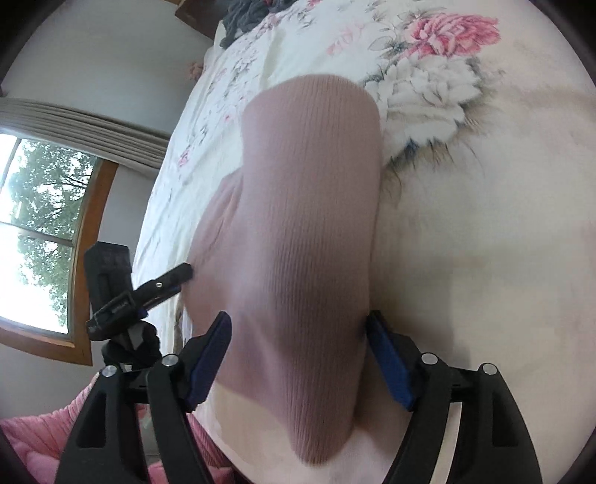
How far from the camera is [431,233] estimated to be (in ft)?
0.458

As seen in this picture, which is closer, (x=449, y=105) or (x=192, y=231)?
(x=449, y=105)

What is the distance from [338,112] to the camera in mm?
124

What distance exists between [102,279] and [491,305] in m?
0.341

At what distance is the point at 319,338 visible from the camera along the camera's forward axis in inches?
4.70

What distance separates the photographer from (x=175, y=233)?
0.571 meters

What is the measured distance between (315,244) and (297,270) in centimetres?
1.7

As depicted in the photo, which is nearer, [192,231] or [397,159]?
[397,159]

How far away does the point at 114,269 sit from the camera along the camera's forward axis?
19.1cm

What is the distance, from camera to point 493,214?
0.107 m

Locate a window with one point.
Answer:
(37,223)

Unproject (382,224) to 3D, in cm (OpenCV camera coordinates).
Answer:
(6.4, -2.2, 16.4)

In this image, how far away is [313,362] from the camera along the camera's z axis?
118 millimetres

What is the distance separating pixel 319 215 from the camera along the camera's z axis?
123mm

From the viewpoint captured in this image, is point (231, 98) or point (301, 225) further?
point (231, 98)

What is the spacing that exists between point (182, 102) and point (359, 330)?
1988 millimetres

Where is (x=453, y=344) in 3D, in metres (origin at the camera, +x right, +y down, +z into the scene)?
(0.100, 0.058, 0.114)

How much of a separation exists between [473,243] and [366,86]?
204mm
